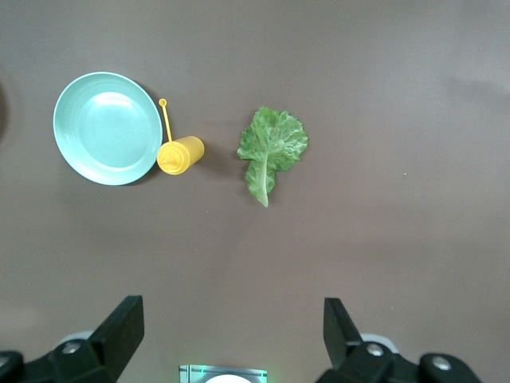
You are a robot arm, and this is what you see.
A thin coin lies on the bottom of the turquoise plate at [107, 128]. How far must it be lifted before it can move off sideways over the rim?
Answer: About 2.0 centimeters.
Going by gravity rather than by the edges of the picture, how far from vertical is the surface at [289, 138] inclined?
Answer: About 77°.
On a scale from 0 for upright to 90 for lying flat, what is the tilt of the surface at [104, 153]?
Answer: About 88°.
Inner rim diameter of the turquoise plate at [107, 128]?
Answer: About 18.5 centimeters.
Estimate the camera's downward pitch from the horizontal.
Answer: About 77°.
